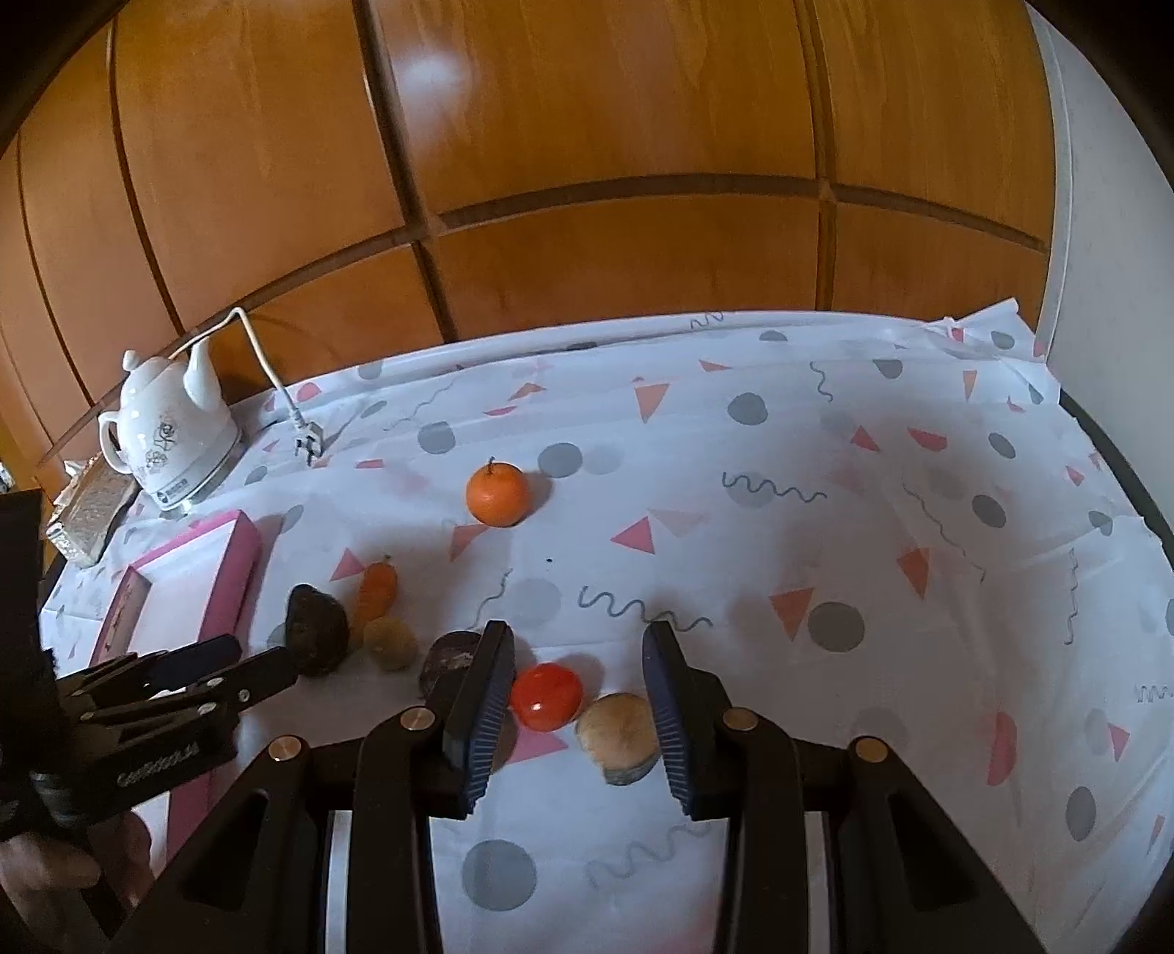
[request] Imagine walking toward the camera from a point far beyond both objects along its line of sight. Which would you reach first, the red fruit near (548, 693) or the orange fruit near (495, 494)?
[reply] The orange fruit
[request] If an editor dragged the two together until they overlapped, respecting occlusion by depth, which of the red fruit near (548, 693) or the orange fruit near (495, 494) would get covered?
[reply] The orange fruit
